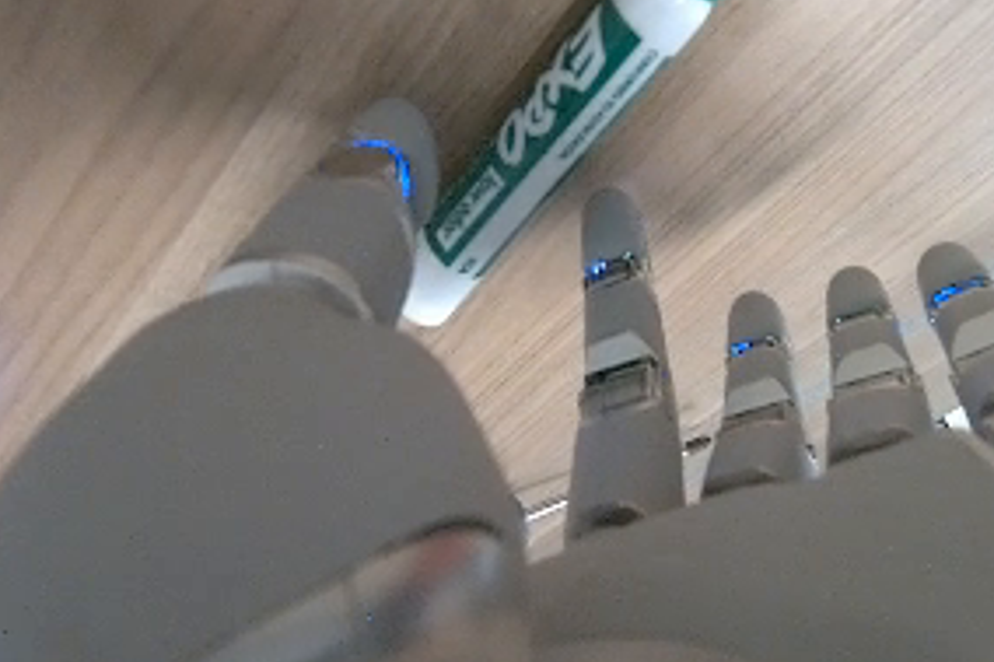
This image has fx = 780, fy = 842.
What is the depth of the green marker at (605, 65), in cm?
13.7
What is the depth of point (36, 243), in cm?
14.5
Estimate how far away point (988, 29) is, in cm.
20.8
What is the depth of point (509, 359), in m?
0.26
